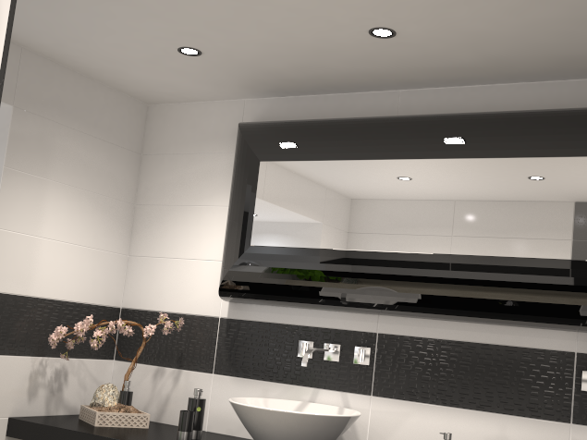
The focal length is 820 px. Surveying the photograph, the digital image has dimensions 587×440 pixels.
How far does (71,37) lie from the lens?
3591mm

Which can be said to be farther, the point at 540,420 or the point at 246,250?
the point at 246,250

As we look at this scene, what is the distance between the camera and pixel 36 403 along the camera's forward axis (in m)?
3.89

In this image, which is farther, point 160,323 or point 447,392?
point 160,323

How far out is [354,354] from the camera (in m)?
3.66

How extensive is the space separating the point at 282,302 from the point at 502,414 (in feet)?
3.60

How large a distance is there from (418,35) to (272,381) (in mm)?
1735

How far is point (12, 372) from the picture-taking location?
3.76m

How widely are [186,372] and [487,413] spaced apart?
1.54 m

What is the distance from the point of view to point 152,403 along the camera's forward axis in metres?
4.18

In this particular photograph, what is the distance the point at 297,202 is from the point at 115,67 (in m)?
1.12

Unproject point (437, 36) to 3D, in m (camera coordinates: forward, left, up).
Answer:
(3.11, -0.55, 0.70)

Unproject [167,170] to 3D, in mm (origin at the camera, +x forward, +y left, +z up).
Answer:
(4398, 672, 264)

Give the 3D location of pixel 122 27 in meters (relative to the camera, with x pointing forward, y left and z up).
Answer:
(3.40, 0.70, 0.79)

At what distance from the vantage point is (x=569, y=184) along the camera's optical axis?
308 cm

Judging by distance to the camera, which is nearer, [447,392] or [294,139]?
[447,392]

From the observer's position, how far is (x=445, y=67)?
343 centimetres

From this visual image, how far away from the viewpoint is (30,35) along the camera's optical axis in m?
3.63

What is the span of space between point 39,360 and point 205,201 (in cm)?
113

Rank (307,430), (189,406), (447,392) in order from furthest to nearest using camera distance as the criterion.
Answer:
(189,406) → (447,392) → (307,430)

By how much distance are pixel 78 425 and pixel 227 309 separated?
0.88 metres

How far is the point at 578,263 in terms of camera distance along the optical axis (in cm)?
302

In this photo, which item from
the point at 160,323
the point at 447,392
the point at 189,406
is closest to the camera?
the point at 447,392
